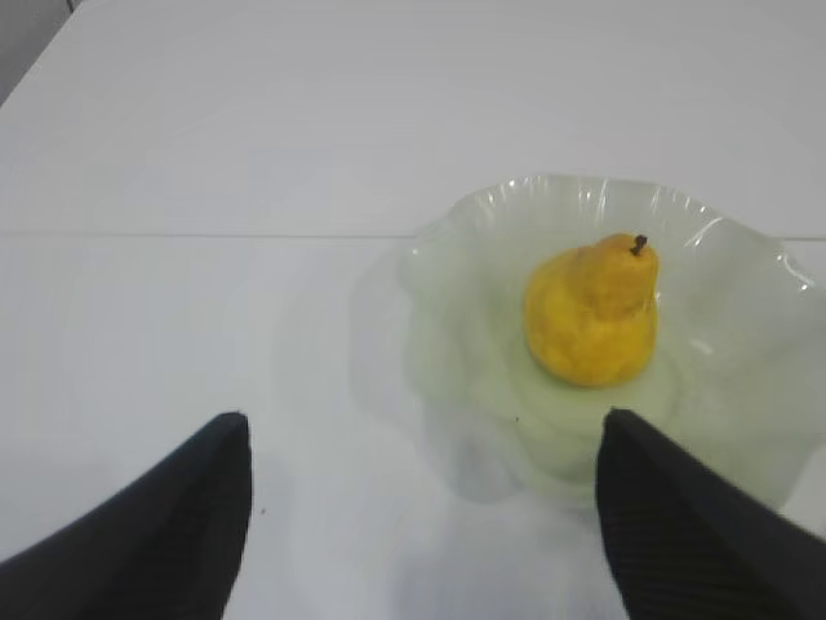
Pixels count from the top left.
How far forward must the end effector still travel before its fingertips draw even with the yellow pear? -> 7.1 inches
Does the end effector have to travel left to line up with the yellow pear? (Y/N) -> N
